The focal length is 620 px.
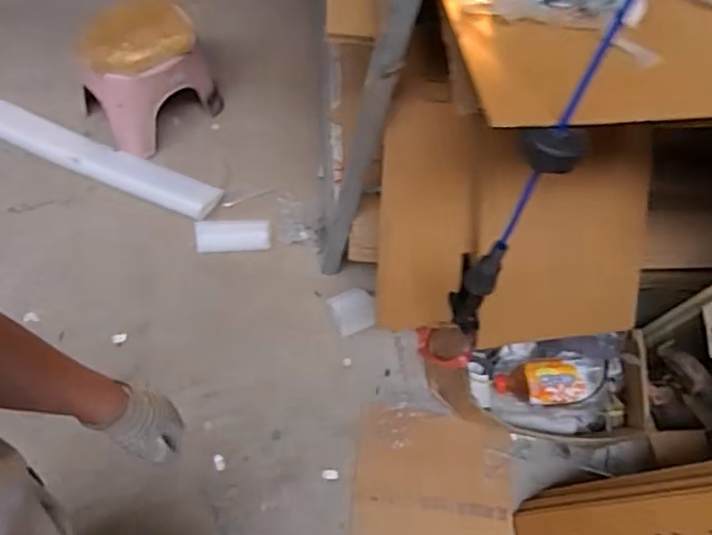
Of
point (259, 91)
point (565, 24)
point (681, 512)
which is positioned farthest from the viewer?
point (259, 91)

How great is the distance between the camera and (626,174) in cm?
108.9

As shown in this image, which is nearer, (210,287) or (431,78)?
(431,78)

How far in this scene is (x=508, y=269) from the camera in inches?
45.61

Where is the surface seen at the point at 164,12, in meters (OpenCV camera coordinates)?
(-0.479, -0.636, 1.487)

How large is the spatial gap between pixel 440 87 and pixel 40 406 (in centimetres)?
81.4

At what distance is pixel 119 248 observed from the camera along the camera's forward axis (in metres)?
1.563

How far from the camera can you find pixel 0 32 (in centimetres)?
169.7

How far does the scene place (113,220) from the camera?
1.586 metres

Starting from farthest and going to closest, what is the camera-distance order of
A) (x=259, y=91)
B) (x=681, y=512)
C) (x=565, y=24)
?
(x=259, y=91) > (x=681, y=512) > (x=565, y=24)

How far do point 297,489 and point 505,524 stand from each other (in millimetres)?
455

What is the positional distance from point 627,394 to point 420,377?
440 millimetres

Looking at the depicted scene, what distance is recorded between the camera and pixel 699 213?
1.298 m

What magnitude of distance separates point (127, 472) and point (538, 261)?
3.080ft

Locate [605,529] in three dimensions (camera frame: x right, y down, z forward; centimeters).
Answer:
(42.3, 44.6, 109.8)

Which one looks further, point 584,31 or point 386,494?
point 386,494

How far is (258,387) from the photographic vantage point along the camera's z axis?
145.7 centimetres

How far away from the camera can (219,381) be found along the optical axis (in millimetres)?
1441

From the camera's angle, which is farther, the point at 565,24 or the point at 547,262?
the point at 547,262

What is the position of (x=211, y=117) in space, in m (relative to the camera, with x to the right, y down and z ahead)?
(-0.419, -0.435, 1.749)

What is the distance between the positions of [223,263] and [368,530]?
0.716 meters

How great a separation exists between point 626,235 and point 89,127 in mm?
1387

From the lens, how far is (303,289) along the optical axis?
155.1 cm
